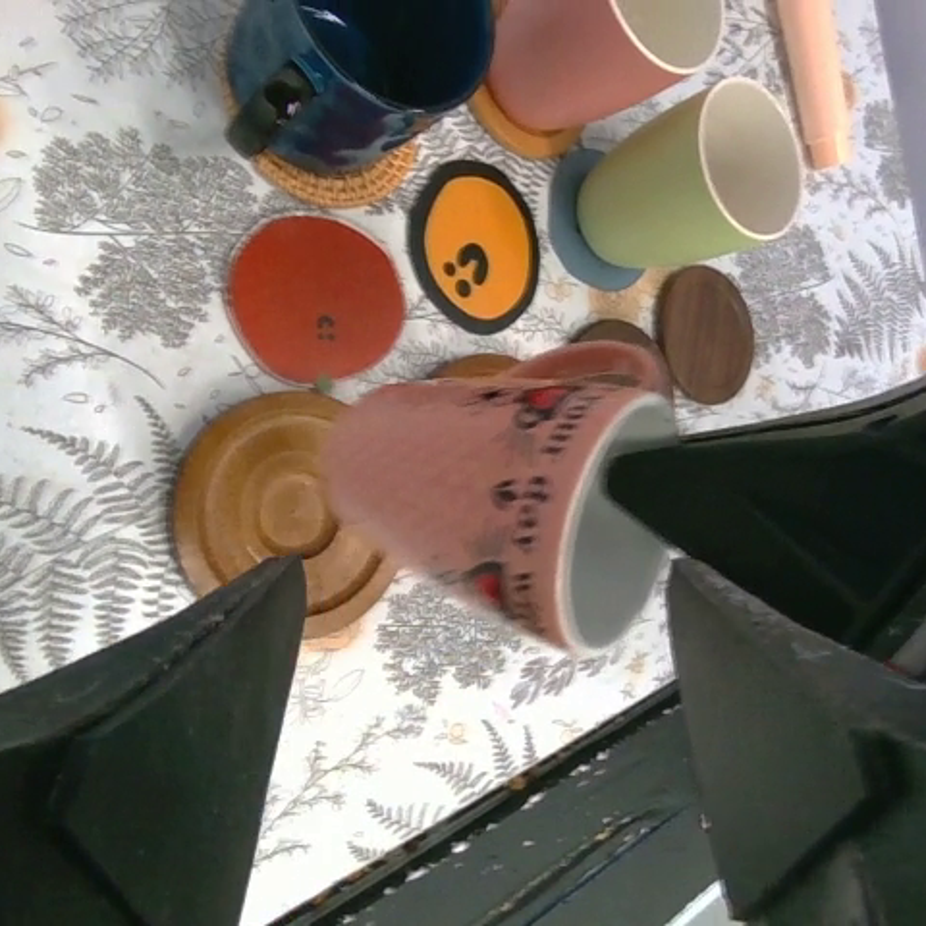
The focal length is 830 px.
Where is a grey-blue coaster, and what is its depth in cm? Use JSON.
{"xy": [589, 269], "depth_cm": 48.3}
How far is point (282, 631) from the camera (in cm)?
13.2
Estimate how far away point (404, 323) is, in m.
0.408
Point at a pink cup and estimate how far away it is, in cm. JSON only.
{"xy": [463, 462], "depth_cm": 20.2}
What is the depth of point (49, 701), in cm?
8.2
